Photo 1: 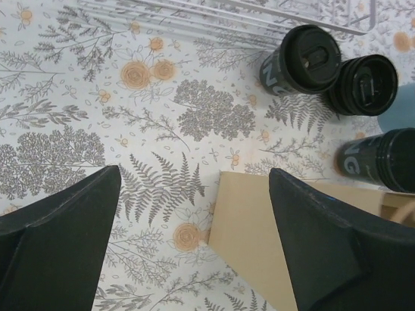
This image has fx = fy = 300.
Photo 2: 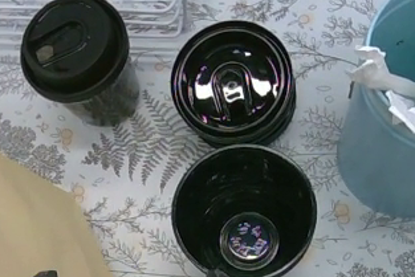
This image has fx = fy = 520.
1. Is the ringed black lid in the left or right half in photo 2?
left
